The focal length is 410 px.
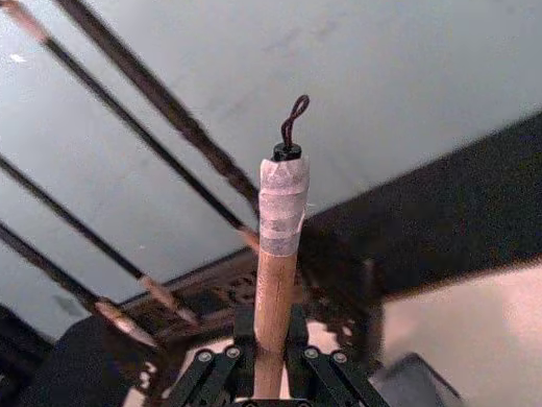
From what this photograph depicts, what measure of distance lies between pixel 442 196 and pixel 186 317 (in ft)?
0.807

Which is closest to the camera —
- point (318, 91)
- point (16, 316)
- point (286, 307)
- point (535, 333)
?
point (286, 307)

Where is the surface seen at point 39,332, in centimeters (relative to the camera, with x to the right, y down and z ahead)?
(-56.6, 31.5, 97.9)

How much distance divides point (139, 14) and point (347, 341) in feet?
1.110

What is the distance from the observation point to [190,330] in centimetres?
38.2

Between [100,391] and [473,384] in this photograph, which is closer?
[473,384]

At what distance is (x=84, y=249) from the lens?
0.682 m

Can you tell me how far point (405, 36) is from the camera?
34.1 centimetres

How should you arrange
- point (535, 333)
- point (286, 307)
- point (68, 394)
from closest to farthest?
1. point (286, 307)
2. point (535, 333)
3. point (68, 394)

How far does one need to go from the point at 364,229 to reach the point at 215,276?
0.539ft

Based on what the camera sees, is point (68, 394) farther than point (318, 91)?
Yes

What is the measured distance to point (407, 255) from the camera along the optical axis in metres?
0.345

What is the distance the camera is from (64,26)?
15.90 inches

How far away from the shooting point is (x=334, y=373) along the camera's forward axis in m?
0.131

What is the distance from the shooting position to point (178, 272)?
25.91 inches

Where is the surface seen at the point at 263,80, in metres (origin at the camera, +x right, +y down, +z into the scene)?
(-0.008, -0.120, 0.396)

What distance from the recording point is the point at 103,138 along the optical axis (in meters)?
0.500

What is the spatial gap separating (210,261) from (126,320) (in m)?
0.232

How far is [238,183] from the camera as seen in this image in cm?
25.0

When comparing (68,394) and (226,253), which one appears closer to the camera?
(226,253)

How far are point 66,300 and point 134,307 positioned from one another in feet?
1.766

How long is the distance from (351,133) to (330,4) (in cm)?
12.6

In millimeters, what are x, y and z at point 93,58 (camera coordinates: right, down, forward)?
(-190, -155, 422)
